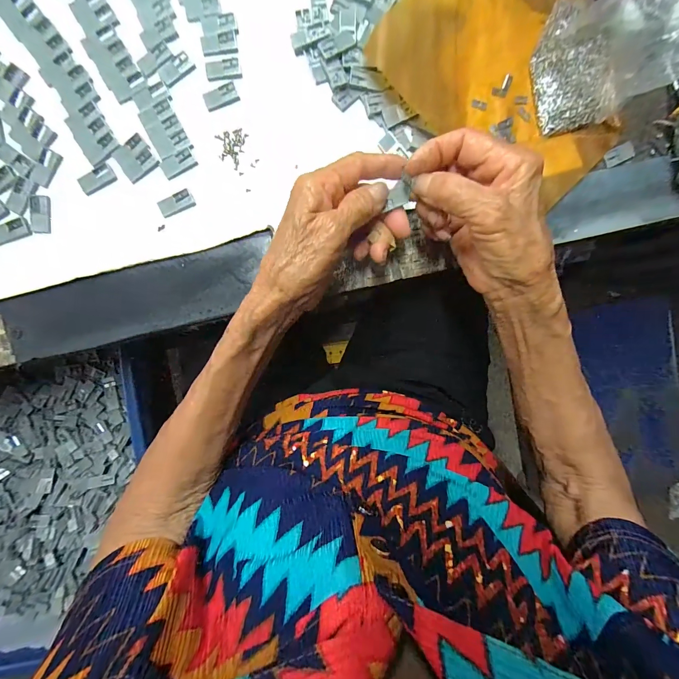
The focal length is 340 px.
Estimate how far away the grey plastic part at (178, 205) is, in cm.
26.9
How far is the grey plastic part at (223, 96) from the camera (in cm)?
26.6
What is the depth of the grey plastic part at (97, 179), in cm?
26.5
